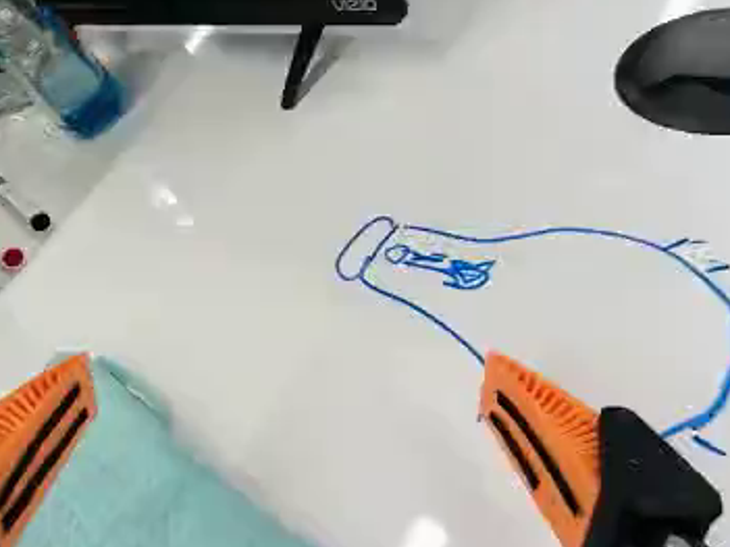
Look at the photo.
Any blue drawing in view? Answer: yep
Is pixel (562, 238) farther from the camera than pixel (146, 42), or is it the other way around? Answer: pixel (146, 42)
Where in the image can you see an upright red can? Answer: upright red can not found
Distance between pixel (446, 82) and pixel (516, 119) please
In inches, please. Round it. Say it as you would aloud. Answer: two inches
